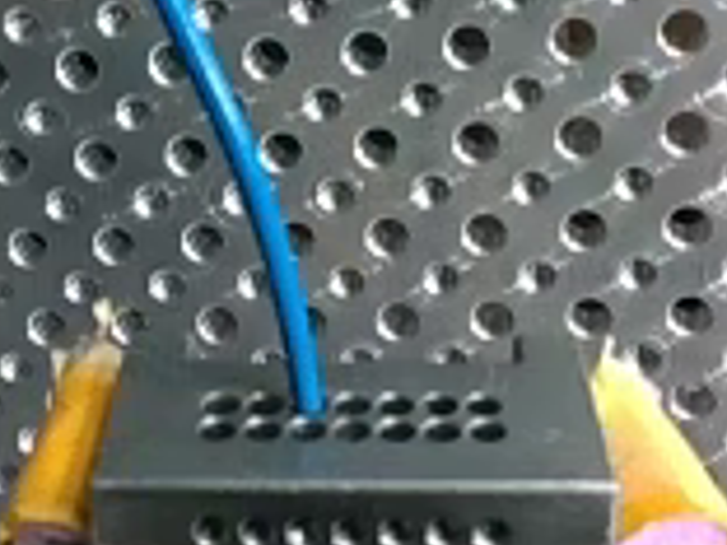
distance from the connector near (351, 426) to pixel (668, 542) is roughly 2.8 centimetres
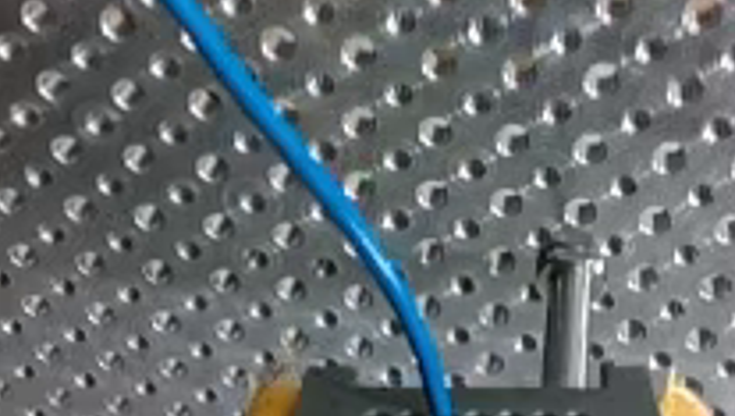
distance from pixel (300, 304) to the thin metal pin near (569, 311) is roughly 8.7 centimetres
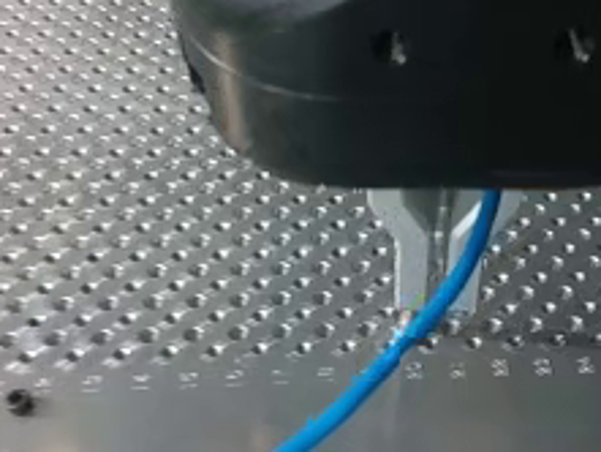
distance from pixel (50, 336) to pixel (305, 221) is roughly 13.7 centimetres
